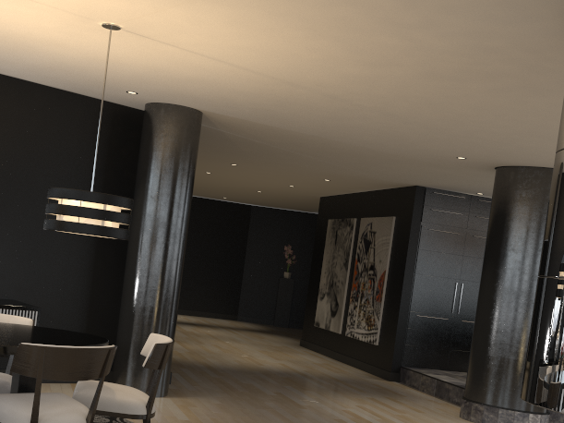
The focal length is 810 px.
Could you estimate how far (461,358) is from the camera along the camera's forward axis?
11.5 m

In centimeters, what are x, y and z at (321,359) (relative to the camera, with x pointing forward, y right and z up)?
(1284, 63, -236)

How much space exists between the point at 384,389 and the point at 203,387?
2.81 meters

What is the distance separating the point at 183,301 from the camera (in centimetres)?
1861

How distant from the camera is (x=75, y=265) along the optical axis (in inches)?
304

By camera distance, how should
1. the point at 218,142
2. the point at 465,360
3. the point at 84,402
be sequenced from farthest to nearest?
the point at 465,360 → the point at 218,142 → the point at 84,402

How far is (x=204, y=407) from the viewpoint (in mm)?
7343

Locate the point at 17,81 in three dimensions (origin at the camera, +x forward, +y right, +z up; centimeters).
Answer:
(734, -235, 114)

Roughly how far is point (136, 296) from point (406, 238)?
4966mm

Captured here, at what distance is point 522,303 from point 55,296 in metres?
4.70

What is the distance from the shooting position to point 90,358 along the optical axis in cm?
439

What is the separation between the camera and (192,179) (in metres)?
7.80

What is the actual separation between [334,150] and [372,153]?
42cm

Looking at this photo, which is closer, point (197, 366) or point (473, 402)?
point (473, 402)

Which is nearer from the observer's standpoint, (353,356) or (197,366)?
(197,366)

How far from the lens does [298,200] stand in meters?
16.4

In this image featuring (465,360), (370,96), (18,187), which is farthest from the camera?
(465,360)

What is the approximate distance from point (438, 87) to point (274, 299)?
538 inches

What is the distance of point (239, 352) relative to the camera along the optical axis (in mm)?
12351

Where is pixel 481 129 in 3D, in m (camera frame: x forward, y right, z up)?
(7.03, 1.68, 0.68)

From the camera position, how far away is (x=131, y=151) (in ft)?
26.6

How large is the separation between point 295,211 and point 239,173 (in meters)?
6.56

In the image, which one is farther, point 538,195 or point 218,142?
point 218,142
